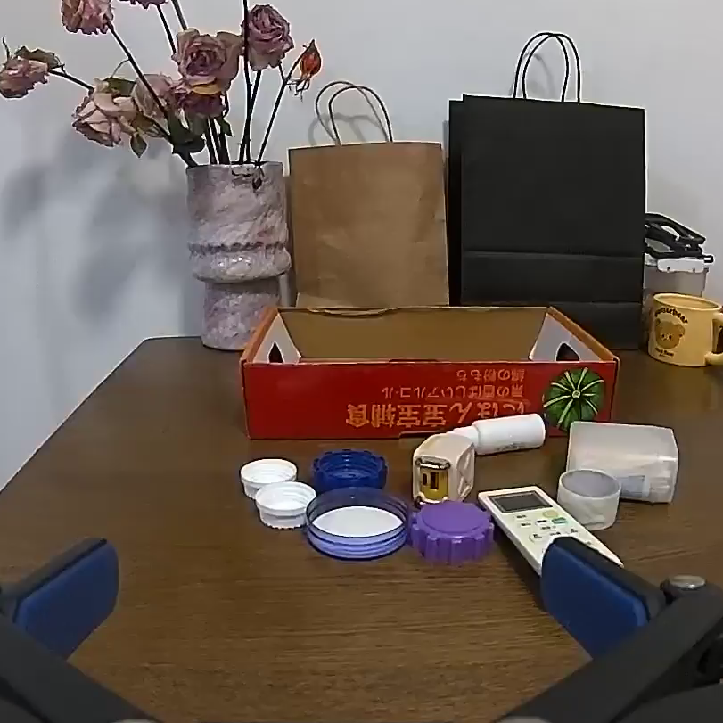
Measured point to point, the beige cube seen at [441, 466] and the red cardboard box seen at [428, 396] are 0.126 meters apart.
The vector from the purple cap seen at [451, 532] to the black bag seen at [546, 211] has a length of 0.550 meters.
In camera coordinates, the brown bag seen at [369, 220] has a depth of 0.861 meters.
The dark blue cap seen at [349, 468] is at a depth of 0.497 meters.
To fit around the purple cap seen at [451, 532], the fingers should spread 0.052 meters.
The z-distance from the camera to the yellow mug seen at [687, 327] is 0.757 meters.
